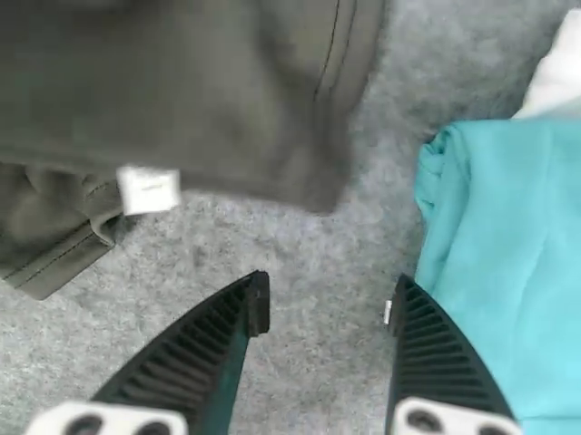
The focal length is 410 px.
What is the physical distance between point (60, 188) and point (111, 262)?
0.046 m

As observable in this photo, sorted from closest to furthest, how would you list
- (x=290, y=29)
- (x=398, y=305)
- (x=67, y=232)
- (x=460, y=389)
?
1. (x=460, y=389)
2. (x=398, y=305)
3. (x=290, y=29)
4. (x=67, y=232)

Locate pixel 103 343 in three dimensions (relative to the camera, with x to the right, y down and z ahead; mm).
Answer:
(-104, 74, 236)

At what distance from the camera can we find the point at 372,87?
0.177m

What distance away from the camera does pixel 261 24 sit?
0.159m

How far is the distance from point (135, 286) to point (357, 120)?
0.468 feet

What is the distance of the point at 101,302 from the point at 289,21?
17.2 cm

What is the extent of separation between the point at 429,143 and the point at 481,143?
1.06 inches

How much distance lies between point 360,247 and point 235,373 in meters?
0.117

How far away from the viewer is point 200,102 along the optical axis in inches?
5.74

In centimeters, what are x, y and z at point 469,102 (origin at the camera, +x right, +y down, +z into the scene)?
(8.0, -4.8, 18.0)

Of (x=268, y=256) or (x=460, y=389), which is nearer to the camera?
(x=460, y=389)

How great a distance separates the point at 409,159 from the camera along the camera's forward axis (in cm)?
19.0

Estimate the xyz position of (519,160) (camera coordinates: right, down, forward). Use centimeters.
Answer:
(9.0, -2.0, 16.1)

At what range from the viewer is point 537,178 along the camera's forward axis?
0.534 ft

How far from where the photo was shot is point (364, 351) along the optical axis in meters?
0.234

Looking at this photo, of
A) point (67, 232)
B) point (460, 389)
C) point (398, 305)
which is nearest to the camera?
point (460, 389)

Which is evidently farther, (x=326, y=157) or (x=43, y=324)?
(x=43, y=324)

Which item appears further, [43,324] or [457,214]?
[43,324]

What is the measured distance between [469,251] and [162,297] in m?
0.154

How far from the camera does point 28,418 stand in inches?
10.29

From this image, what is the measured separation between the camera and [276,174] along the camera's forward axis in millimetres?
163

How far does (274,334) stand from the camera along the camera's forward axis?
0.231 meters
